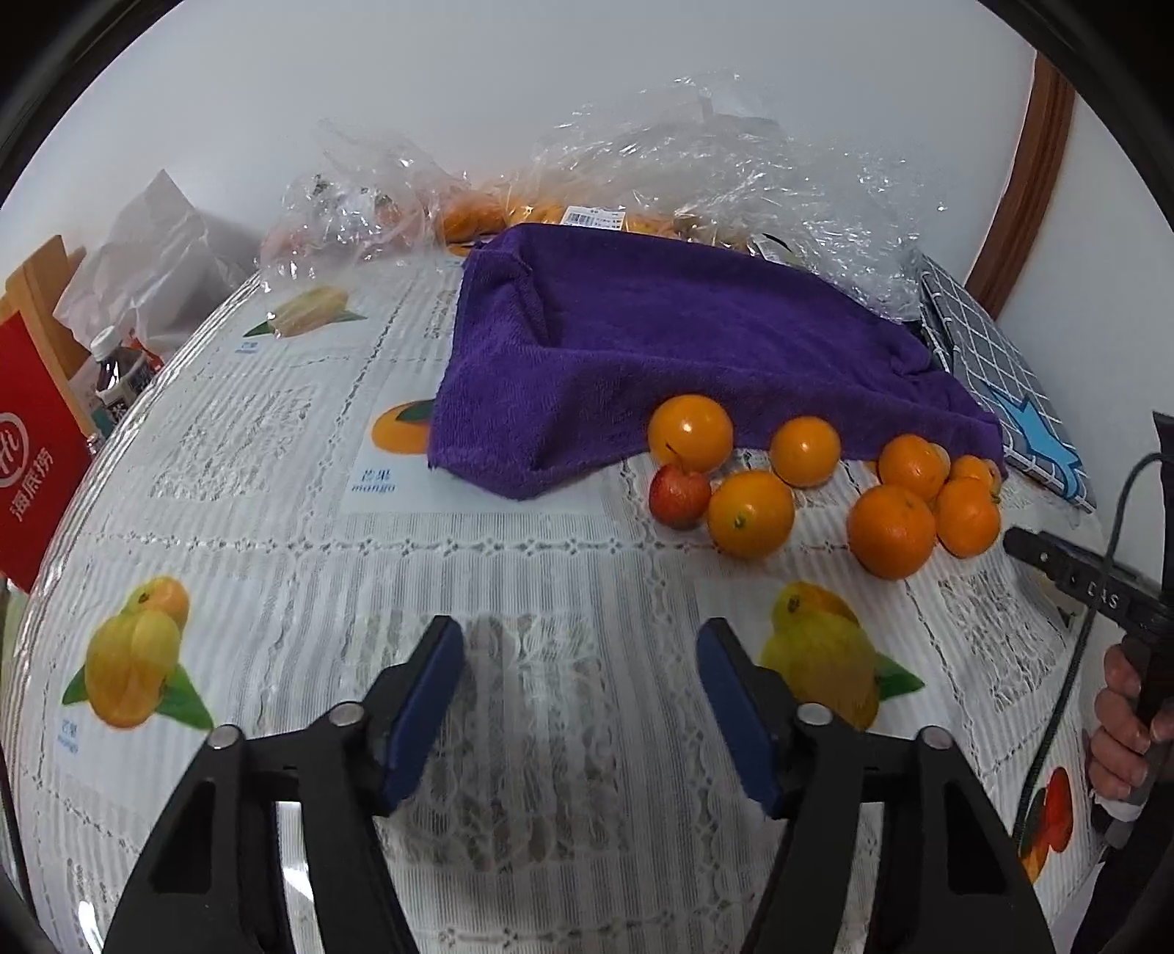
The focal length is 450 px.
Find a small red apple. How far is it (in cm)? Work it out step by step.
Pixel: (679, 494)
Edge pixels: (668, 525), (687, 471)
Apparent size = √((687 - 668)² + (525 - 471)²) = 57 px
Physical size ≈ 2.0 cm
Distance = focal length × physical size / apparent size = 450 × 2.0 / 57 = 15.8 cm
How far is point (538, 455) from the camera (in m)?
0.158
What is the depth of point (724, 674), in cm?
8.7
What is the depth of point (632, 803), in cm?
9.9
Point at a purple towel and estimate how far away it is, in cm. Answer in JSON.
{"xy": [580, 329], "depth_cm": 24.6}
